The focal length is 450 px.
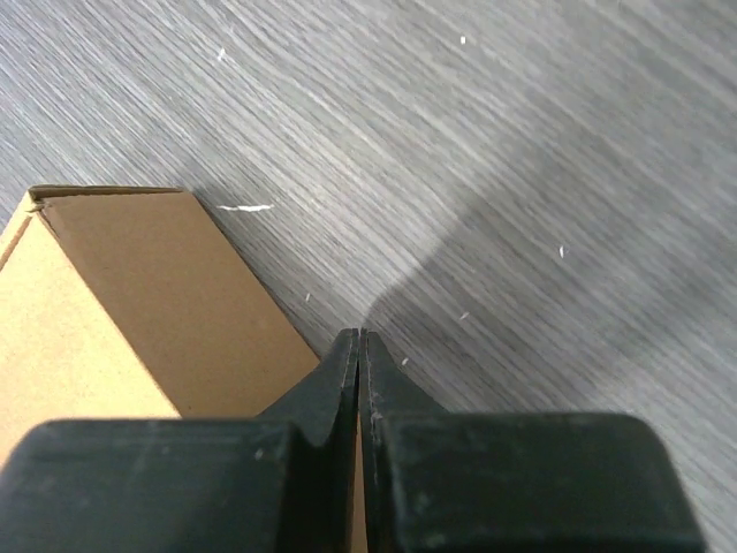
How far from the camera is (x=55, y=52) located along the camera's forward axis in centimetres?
19.4

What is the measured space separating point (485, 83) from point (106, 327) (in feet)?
0.422

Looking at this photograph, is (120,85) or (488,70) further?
(120,85)

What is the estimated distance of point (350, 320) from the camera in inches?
6.55

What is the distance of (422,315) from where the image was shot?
0.511 ft

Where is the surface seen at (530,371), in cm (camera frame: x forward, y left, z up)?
(14.6, -5.4, -2.9)

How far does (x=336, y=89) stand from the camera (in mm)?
152

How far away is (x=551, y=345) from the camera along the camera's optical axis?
142 millimetres

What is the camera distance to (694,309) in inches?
4.97

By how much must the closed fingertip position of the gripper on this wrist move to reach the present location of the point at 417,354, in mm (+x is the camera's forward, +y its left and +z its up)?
(10, -22, -8)

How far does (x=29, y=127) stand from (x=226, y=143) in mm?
112

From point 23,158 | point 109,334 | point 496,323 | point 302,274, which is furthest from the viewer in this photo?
point 23,158

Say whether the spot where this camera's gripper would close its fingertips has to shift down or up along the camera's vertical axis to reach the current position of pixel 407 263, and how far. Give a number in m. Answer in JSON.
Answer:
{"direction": "up", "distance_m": 0.024}

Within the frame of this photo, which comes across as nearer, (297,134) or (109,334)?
(109,334)

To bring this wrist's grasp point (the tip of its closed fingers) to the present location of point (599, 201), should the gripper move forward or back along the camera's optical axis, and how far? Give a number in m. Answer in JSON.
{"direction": "back", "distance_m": 0.020}

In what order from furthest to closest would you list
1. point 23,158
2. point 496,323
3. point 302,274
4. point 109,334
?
point 23,158
point 302,274
point 496,323
point 109,334

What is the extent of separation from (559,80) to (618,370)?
0.288 ft

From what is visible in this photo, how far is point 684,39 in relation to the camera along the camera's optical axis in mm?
116

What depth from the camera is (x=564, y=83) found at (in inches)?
5.01

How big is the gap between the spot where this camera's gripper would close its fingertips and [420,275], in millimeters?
30

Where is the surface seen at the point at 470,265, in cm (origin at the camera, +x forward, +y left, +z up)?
(14.7, -3.5, 0.5)

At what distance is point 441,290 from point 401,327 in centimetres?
2.0

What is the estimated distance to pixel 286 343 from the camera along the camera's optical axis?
0.166 m

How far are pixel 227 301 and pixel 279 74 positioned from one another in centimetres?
8.2

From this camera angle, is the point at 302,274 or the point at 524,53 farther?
the point at 302,274

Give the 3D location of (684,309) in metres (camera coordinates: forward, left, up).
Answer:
(0.127, -0.092, -0.008)

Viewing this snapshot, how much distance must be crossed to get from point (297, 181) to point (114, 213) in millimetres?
61
